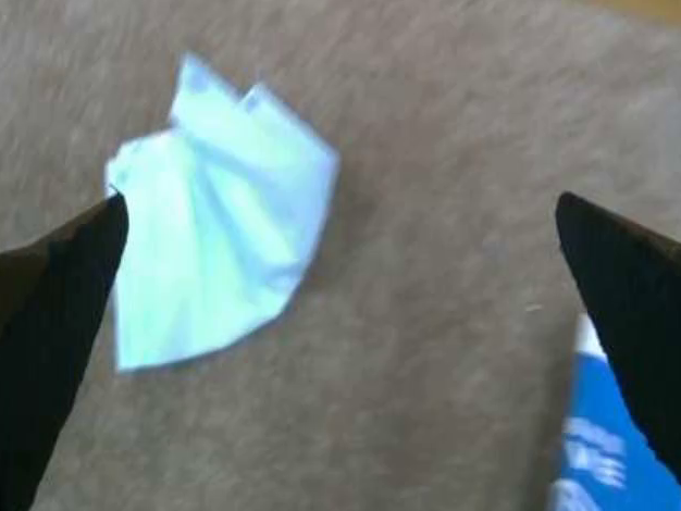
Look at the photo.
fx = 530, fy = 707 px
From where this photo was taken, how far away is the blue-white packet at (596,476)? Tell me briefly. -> Somewhere near 23.7 centimeters.
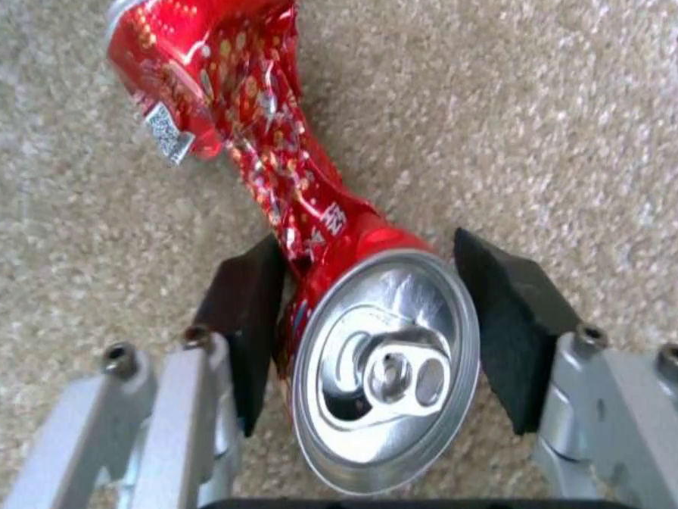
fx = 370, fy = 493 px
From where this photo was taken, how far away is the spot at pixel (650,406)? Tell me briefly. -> Somewhere near 6.3 centimeters.
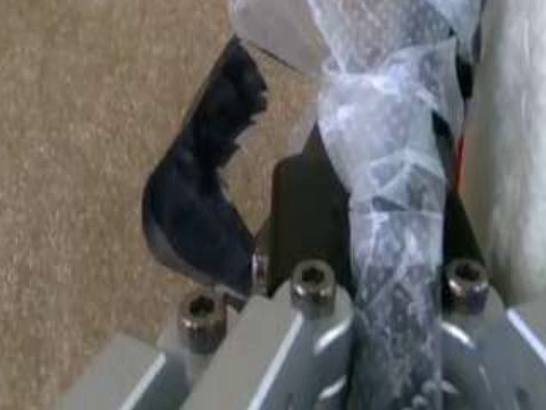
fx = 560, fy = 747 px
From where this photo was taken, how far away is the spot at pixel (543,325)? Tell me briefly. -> Somewhere near 8.1 centimeters.
